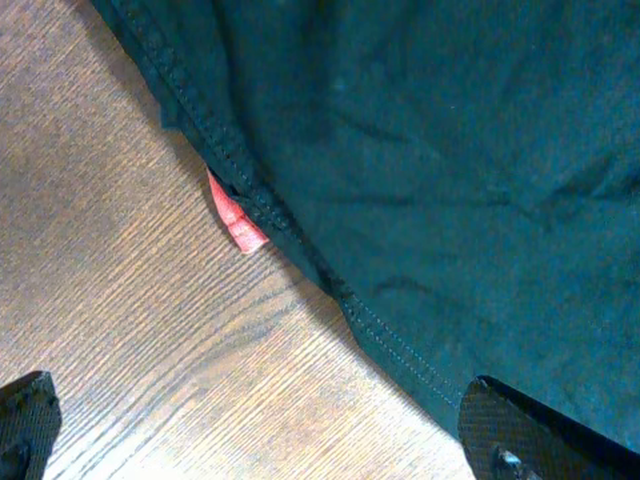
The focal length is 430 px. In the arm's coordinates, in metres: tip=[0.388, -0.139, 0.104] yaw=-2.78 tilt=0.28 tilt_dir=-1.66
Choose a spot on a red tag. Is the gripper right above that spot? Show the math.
Red tag: pixel (238, 220)
Going straight down, the gripper lands at: (230, 269)
Offset right in the image: about 0.003 m
Offset up in the image: about 0.026 m
Image right, in the arm's axes = (cos(yaw), sin(yaw)) = (cos(-2.78), sin(-2.78)) = (-0.935, -0.354)
Image up, in the arm's axes = (-sin(yaw), cos(yaw)) = (0.354, -0.935)
Move = offset right * image right + offset up * image up = 0.003 * (-0.935, -0.354) + 0.026 * (0.354, -0.935) = (0.006, -0.025) m
New position = tip + move = (0.388, -0.139) + (0.006, -0.025) = (0.394, -0.164) m
Distance to move = sqrt(0.006^2 + (-0.025)^2) = 0.026 m
Lined up (within 0.02 m)? 0.026 >= 0.02, so no
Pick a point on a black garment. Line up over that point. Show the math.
Black garment: pixel (476, 160)
Going straight down, the gripper lands at: (230, 269)
Offset right in the image: about 0.118 m
Offset up in the image: about 0.052 m
Image right, in the arm's axes = (cos(yaw), sin(yaw)) = (cos(-2.78), sin(-2.78)) = (-0.935, -0.354)
Image up, in the arm's axes = (-sin(yaw), cos(yaw)) = (0.354, -0.935)
Move = offset right * image right + offset up * image up = 0.118 * (-0.935, -0.354) + 0.052 * (0.354, -0.935) = (-0.092, -0.090) m
New position = tip + move = (0.388, -0.139) + (-0.092, -0.090) = (0.296, -0.229) m
Distance to move = sqrt((-0.092)^2 + (-0.090)^2) = 0.129 m
Lined up before moving (within 0.02 m)? 0.129 >= 0.02, so no
